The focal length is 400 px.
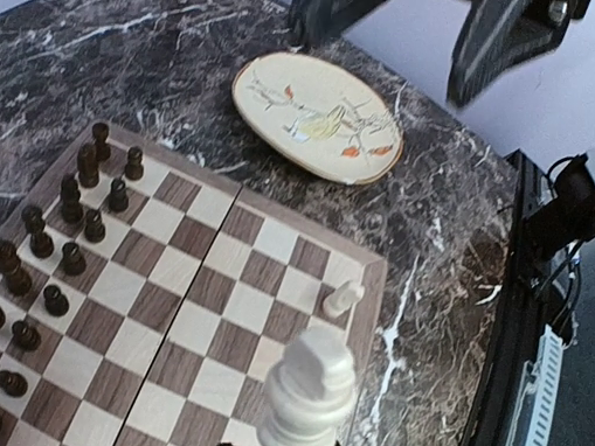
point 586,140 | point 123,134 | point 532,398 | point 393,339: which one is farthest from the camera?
point 586,140

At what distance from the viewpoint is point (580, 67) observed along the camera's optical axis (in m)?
0.50

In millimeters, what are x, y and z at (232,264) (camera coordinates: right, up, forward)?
(-47, -30, 287)

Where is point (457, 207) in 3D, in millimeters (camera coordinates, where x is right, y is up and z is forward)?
(199, 21, 473)

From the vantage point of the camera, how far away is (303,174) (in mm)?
398

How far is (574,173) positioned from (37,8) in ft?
2.30

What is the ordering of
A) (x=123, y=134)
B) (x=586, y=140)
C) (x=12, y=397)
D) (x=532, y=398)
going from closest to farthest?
(x=12, y=397)
(x=123, y=134)
(x=532, y=398)
(x=586, y=140)

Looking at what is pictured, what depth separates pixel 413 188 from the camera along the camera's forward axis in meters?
0.46

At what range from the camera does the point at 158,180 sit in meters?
0.30

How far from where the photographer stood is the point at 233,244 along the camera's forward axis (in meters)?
0.29

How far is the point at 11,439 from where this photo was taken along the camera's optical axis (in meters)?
0.17

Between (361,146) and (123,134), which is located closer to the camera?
(123,134)

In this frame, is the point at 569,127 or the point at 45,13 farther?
the point at 569,127

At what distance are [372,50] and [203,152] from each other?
1.387ft

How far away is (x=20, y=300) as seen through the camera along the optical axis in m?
0.21

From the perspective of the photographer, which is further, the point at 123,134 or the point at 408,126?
the point at 408,126

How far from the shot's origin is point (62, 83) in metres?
0.35

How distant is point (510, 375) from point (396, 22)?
1.778 feet

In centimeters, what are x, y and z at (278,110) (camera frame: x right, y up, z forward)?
(-1.9, 12.2, 42.2)

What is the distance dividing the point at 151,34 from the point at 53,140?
20.8cm

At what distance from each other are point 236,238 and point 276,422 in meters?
0.24

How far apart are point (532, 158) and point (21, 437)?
80.3cm

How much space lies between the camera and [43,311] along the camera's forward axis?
0.21 metres
